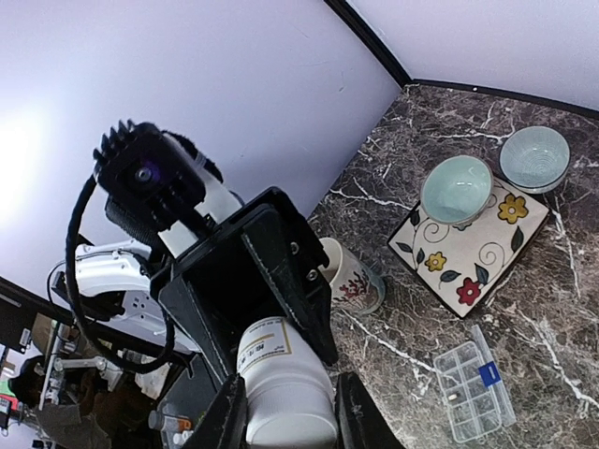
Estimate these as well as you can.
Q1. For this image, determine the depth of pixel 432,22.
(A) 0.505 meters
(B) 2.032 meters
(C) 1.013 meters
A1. (A) 0.505 meters

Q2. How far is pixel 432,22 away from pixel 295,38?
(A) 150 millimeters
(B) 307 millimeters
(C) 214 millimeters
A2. (B) 307 millimeters

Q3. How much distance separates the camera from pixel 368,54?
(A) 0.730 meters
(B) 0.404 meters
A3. (A) 0.730 meters

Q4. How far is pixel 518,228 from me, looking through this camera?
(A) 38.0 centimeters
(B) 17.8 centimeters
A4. (A) 38.0 centimeters

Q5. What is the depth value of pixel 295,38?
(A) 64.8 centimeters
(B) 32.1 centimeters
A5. (A) 64.8 centimeters

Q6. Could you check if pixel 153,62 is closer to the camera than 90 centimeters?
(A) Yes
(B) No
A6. (A) Yes

